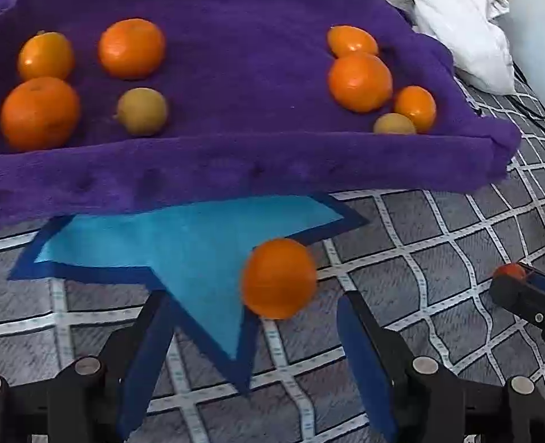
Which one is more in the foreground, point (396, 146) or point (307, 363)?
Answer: point (307, 363)
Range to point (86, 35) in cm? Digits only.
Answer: 19.1
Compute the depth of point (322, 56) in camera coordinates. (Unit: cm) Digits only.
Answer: 24.4
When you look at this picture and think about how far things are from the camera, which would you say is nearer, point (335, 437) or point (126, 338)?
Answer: point (126, 338)
